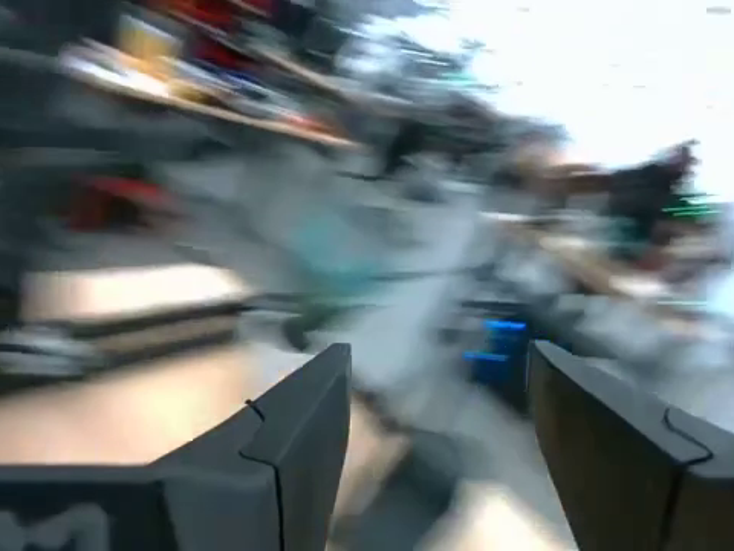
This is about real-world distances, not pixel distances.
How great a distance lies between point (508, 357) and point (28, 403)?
2.449 m

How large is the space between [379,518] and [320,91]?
4.061 metres

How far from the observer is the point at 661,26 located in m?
3.160

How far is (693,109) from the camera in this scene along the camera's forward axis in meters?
2.985

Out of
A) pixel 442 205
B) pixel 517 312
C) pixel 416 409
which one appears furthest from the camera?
pixel 442 205

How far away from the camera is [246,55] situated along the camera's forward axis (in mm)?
4534

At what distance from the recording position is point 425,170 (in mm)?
4371

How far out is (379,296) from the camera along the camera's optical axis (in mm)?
3204

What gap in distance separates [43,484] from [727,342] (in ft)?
9.650

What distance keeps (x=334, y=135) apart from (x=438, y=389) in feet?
5.220

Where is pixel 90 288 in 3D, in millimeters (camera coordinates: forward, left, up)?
(639, 349, -17)

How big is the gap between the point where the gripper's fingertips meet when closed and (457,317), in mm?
3025

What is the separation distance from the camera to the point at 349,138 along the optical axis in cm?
315.9

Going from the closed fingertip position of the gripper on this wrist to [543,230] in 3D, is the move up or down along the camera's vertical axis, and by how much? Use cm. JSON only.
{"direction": "up", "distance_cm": 28.1}

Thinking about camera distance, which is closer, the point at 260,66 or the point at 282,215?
the point at 282,215

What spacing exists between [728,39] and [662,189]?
1147mm

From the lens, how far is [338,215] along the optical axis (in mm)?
4419

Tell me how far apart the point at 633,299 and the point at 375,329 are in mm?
1354

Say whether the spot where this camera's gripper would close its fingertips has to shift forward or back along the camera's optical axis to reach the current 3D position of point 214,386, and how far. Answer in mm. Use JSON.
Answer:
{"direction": "forward", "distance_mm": 477}

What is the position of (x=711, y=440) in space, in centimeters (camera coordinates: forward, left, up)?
(6.1, -4.5, -2.1)

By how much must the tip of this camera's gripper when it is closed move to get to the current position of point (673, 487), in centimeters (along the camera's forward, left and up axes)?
(-5.1, -2.1, -0.6)

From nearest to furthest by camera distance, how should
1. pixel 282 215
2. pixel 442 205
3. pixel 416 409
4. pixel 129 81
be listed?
pixel 129 81, pixel 416 409, pixel 282 215, pixel 442 205

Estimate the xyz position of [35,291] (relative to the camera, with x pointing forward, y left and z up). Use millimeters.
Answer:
(411, 269, -13)

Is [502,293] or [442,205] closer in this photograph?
[502,293]

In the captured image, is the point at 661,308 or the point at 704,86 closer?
the point at 661,308

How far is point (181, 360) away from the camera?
23.70 inches

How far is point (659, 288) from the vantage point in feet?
8.838
